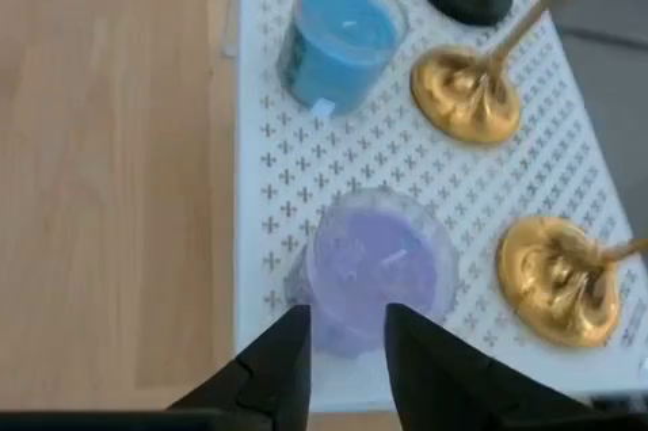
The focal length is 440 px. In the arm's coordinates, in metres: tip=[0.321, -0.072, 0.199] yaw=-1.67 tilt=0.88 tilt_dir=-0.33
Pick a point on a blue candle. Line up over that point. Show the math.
Blue candle: at (346, 33)
Where the gripper would land: (237, 417)
Gap right in the image ≈ 0.013 m
Gap up in the image ≈ 0.134 m
Image right, in the arm's axes = (cos(yaw), sin(yaw)) = (cos(-1.67), sin(-1.67)) = (-0.099, -0.995)
Image up, in the arm's axes = (-sin(yaw), cos(yaw)) = (0.995, -0.099)
Move = gap right × image right + gap up × image up = 0.013 × (-0.099, -0.995) + 0.134 × (0.995, -0.099) = (0.132, -0.026) m
Target = tip + move = (0.321, -0.072) + (0.132, -0.026) = (0.453, -0.098) m
Length of the move = √(0.132² + (-0.026)²) = 0.135 m
Lined up to begin with (within 0.02 m)? 0.135 ≥ 0.02, so no
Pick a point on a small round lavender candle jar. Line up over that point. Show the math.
Small round lavender candle jar: at (378, 256)
Where the gripper would land: (237, 417)
Gap right in the image ≈ 0.021 m
Gap up in the image ≈ 0.030 m
Image right, in the arm's axes = (cos(yaw), sin(yaw)) = (cos(-1.67), sin(-1.67)) = (-0.099, -0.995)
Image up, in the arm's axes = (-sin(yaw), cos(yaw)) = (0.995, -0.099)
Move = gap right × image right + gap up × image up = 0.021 × (-0.099, -0.995) + 0.030 × (0.995, -0.099) = (0.028, -0.024) m
Target = tip + move = (0.321, -0.072) + (0.028, -0.024) = (0.349, -0.096) m
Length of the move = √(0.028² + (-0.024)²) = 0.037 m
Lined up to begin with (within 0.02 m)? 0.037 ≥ 0.02, so no
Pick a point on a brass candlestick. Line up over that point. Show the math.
Brass candlestick: at (556, 266)
Where the gripper would land: (237, 417)
Gap right in the image ≈ 0.122 m
Gap up in the image ≈ 0.051 m
Image right, in the arm's axes = (cos(yaw), sin(yaw)) = (cos(-1.67), sin(-1.67)) = (-0.099, -0.995)
Image up, in the arm's axes = (-sin(yaw), cos(yaw)) = (0.995, -0.099)
Move = gap right × image right + gap up × image up = 0.122 × (-0.099, -0.995) + 0.051 × (0.995, -0.099) = (0.039, -0.126) m
Target = tip + move = (0.321, -0.072) + (0.039, -0.126) = (0.360, -0.198) m
Length of the move = √(0.039² + (-0.126)²) = 0.132 m
Lined up to begin with (within 0.02 m)? 0.132 ≥ 0.02, so no
